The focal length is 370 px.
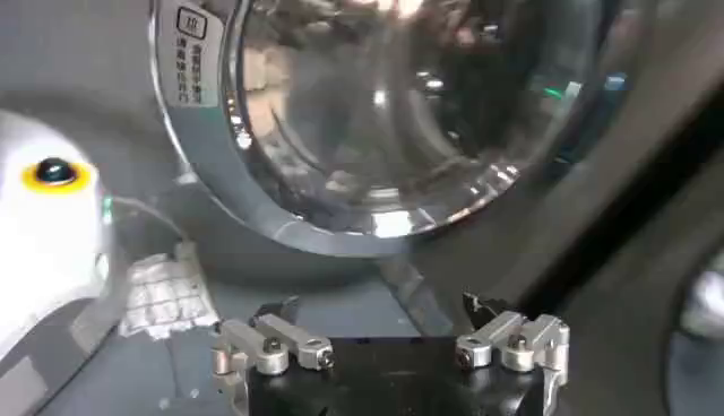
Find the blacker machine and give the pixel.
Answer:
(373, 124)

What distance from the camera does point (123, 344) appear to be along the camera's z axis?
0.470 m

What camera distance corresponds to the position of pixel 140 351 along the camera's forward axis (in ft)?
1.544
